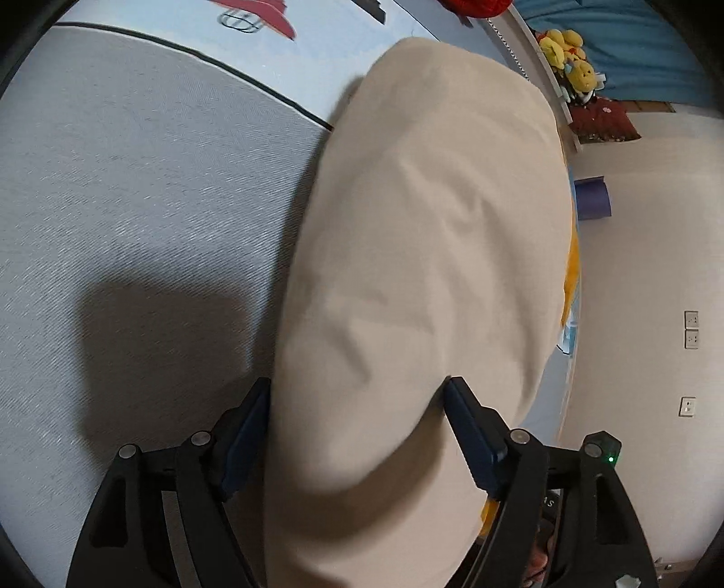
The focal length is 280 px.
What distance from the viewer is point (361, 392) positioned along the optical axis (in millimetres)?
93

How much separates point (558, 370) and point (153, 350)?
2.873ft

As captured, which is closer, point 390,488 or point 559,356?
point 390,488

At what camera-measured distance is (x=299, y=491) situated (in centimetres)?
8.8

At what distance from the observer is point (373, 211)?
0.103 m

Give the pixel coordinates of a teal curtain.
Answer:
[634,40]

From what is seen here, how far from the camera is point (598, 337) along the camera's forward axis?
884 mm

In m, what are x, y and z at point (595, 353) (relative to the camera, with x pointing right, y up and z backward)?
(1.001, -0.199, -0.864)

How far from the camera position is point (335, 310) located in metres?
0.096

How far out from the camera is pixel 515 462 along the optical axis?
6.5cm

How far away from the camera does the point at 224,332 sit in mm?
115

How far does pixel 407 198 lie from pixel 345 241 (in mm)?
30

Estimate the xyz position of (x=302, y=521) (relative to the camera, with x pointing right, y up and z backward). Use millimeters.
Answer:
(-24, -87, -87)

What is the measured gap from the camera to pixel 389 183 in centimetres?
10.3

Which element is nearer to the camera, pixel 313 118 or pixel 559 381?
pixel 313 118

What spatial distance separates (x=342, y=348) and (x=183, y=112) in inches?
5.20

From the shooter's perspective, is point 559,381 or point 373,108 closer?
point 373,108

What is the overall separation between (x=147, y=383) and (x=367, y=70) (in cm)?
24.2
